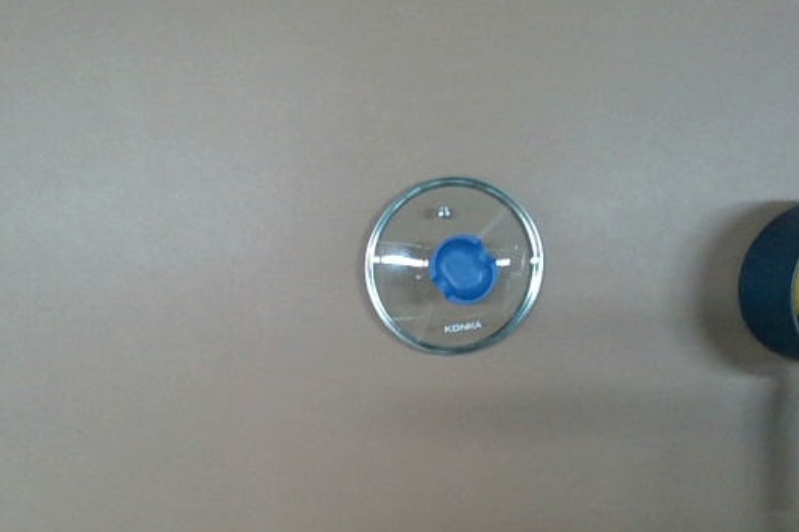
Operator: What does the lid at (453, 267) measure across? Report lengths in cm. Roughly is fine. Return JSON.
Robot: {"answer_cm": 17}
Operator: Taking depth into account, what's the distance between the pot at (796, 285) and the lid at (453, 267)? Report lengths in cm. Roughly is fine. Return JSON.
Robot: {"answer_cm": 33}
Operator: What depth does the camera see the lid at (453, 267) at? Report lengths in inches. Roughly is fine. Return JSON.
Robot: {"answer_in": 22}
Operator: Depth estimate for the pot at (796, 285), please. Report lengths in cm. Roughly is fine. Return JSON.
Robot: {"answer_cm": 58}
